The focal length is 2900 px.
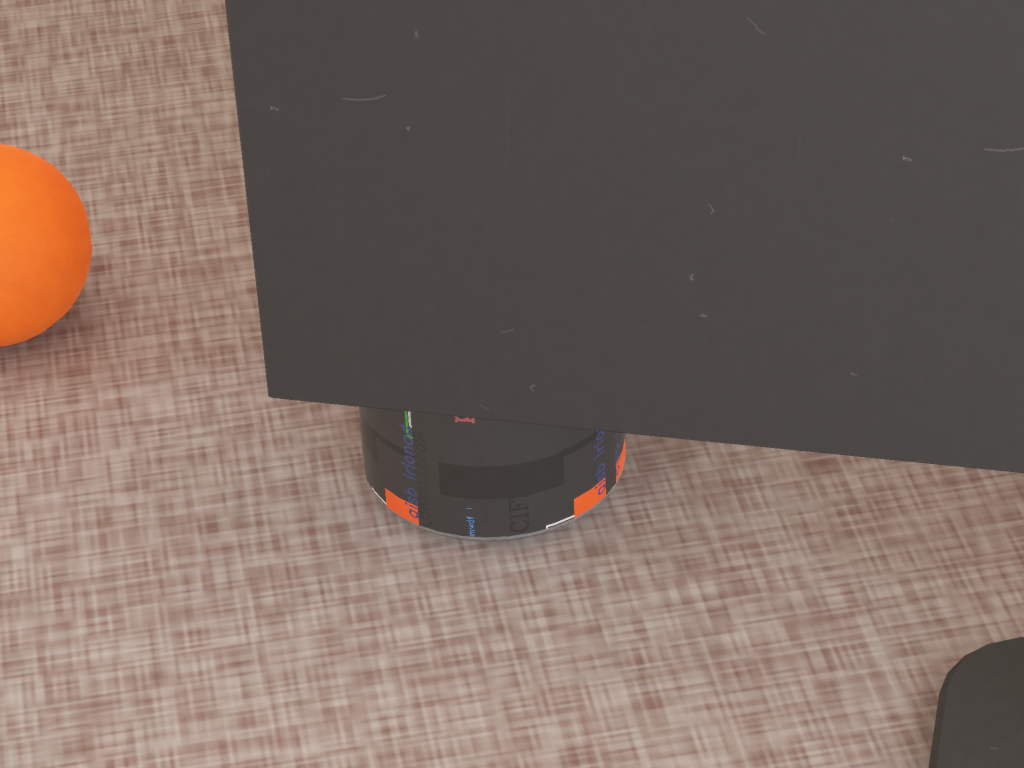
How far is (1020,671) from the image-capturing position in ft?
2.400

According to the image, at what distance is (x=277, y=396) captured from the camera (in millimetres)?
635

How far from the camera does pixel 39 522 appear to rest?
0.812 m

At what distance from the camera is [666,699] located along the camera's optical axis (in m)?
0.743

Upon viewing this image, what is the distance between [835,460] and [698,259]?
24.1cm

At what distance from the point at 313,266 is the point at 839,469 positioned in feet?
0.819

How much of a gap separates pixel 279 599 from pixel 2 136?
268mm

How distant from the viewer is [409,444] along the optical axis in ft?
2.560

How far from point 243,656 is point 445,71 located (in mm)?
236

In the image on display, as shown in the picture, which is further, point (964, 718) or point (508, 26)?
point (964, 718)

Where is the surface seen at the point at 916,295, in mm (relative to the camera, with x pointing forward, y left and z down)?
(584, -81, -18)

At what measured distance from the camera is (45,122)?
3.238ft

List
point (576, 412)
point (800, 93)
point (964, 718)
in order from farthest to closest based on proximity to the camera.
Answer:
point (964, 718) → point (576, 412) → point (800, 93)

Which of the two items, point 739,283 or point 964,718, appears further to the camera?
point 964,718

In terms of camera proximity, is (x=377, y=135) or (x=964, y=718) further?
(x=964, y=718)

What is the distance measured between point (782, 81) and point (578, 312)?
7.2cm

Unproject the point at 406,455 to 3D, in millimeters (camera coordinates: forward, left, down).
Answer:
(784, 28, 19)

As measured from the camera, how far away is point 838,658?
0.753m

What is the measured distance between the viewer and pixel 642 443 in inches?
32.68

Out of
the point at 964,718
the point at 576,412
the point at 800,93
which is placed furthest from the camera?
the point at 964,718

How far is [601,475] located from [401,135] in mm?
228

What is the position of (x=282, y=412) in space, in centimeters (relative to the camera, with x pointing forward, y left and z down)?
(84.9, 6.7, 0.8)

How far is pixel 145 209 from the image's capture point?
3.085ft
